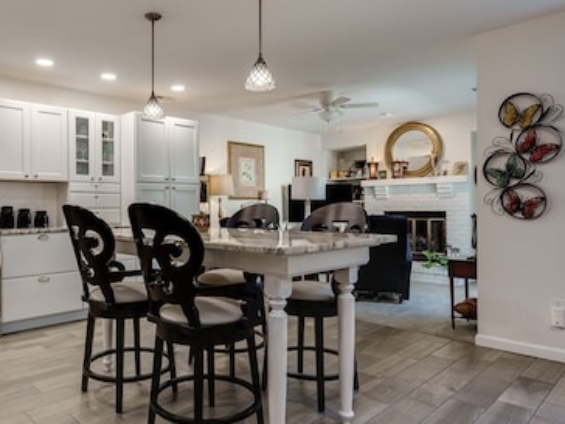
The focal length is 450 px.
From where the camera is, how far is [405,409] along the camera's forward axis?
262cm

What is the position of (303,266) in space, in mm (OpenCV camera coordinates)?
(73, 229, 1949)

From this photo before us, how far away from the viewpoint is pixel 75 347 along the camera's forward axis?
3.36 metres

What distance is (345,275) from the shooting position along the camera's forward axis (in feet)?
7.60

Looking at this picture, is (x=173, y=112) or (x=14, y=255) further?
(x=173, y=112)

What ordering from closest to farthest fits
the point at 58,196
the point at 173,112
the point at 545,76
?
the point at 545,76 → the point at 58,196 → the point at 173,112

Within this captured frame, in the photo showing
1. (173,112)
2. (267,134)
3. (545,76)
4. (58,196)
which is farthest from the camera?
(267,134)

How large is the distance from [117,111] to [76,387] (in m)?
3.62

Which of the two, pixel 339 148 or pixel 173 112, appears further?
pixel 339 148

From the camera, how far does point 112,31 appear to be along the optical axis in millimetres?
3277

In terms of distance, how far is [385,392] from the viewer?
2.84 m

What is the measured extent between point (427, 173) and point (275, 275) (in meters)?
6.12

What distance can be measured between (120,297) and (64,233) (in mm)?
2088

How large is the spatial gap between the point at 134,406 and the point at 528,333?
2.92 metres

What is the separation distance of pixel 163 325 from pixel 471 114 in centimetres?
643

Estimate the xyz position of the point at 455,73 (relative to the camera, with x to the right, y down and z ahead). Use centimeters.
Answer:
(174, -144, 502)

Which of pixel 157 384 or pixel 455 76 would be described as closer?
pixel 157 384

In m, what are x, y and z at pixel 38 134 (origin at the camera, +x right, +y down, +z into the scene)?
(-2.43, -0.77, 4.10)

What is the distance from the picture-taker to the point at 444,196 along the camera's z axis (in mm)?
7352

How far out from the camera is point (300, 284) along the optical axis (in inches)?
104

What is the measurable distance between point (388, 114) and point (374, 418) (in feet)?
17.7

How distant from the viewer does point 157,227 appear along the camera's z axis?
1757 mm

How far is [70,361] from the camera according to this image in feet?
10.0
